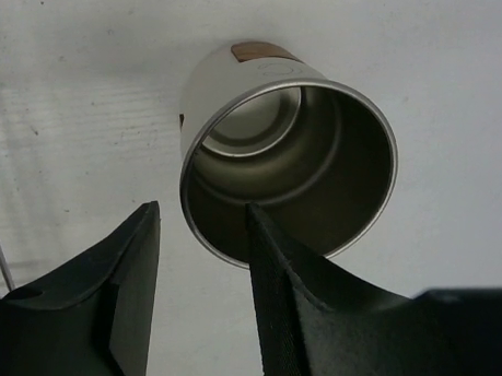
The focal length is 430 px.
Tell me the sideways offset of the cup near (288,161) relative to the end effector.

4.3 cm right

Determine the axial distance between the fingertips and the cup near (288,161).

4.5 cm

